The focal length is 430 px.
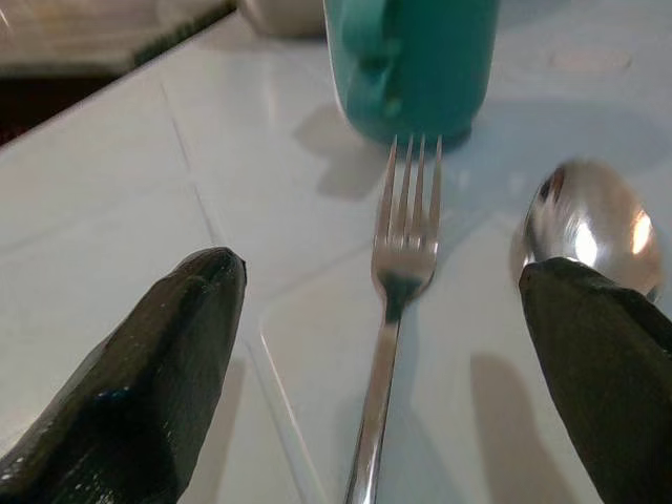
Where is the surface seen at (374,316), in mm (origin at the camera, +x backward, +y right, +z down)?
(-134, 12, 22)

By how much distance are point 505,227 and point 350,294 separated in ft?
0.21

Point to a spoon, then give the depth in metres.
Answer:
(588, 225), 0.125 metres

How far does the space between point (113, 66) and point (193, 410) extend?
0.46 m

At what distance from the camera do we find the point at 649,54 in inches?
10.65

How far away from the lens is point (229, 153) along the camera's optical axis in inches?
9.00

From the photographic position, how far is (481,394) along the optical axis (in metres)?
0.11

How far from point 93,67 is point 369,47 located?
40.6cm

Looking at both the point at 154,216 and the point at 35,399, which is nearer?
the point at 35,399

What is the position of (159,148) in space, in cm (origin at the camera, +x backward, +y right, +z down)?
(-24.5, -10.3, -5.7)

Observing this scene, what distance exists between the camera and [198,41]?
1.424 ft

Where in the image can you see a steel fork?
(394, 273)

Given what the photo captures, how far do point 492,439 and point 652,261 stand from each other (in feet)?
0.22

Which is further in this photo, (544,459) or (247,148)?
(247,148)

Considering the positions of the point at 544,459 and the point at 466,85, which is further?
the point at 466,85

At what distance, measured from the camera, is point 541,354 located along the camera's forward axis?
9.5 centimetres

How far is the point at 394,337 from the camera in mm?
126

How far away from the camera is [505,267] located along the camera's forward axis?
14.3 cm

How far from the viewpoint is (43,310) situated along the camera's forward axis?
15.4 cm
